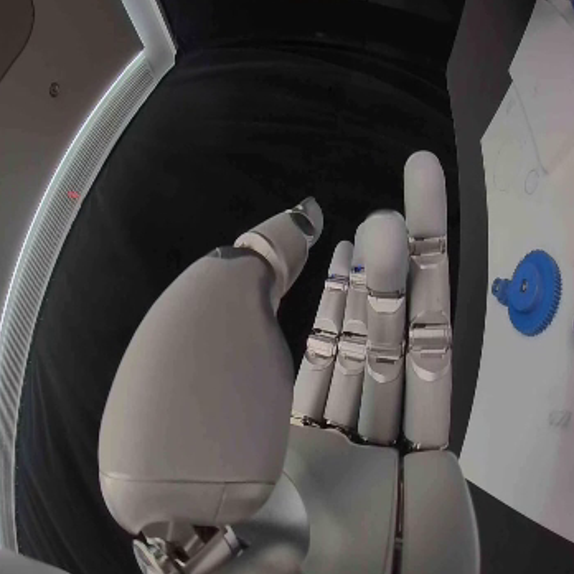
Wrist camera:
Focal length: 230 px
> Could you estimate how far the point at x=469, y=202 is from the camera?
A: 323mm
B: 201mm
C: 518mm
A
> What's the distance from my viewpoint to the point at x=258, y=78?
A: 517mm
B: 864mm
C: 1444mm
B
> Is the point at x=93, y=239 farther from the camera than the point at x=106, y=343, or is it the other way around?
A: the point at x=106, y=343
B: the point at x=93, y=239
B
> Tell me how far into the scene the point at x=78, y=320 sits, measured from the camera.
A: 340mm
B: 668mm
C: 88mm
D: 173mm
B
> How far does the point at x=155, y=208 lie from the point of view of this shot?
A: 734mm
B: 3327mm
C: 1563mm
A
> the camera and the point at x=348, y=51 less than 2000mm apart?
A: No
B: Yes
B
